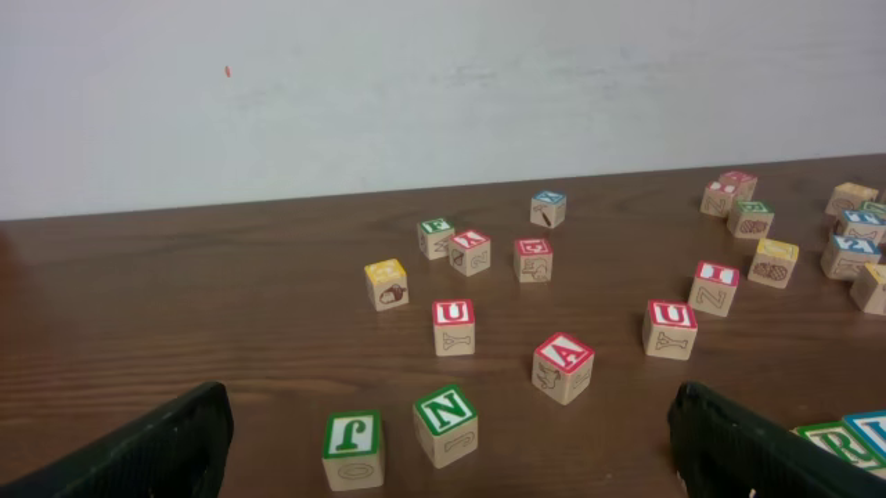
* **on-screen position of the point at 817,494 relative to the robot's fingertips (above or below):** below
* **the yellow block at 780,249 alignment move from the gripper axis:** right 11.6 in / down 4.0 in
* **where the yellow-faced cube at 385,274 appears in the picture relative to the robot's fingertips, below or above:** above
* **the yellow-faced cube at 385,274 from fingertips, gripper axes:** left 2.0 in / down 4.6 in / forward 10.5 in
